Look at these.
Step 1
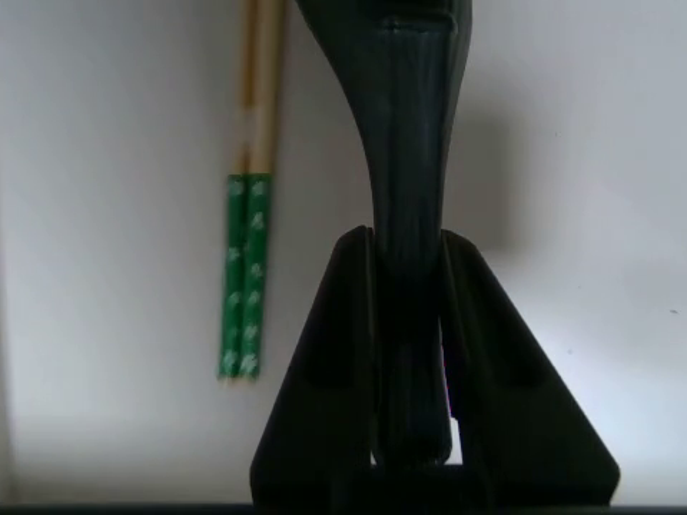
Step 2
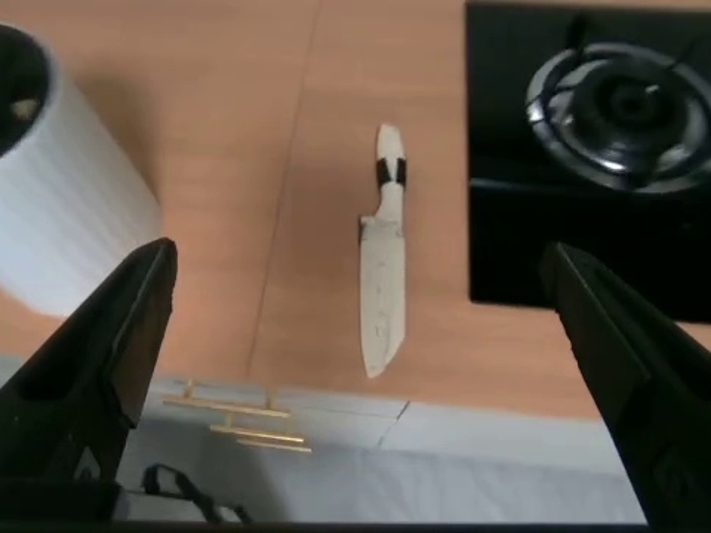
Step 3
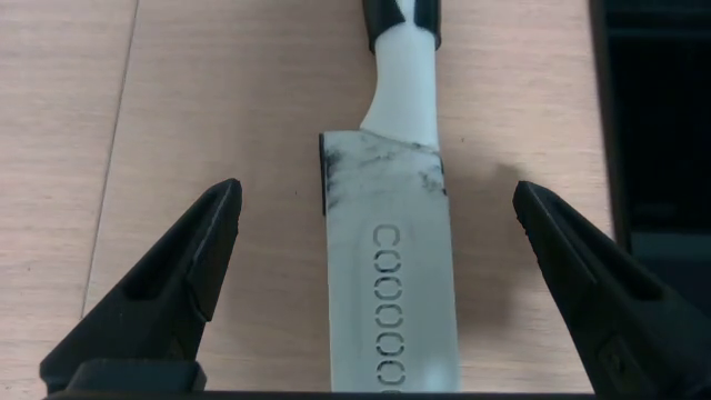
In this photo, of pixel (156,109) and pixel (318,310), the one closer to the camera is pixel (318,310).
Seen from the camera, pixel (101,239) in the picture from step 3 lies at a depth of 14.9 cm.
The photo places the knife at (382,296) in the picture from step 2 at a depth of 44.4 cm.
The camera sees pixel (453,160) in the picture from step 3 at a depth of 15.6 cm.
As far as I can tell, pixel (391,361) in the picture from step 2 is 43.0 cm from the camera.
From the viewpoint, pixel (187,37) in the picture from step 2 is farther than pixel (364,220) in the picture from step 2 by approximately 11.4 cm.
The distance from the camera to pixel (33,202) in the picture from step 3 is 15.4 cm.
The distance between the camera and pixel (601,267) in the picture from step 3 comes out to 8.5 cm.
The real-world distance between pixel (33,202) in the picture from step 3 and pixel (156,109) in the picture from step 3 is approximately 6.4 cm.
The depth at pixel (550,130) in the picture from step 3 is 16.0 cm.
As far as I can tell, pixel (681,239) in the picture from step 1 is 16.6 cm from the camera.
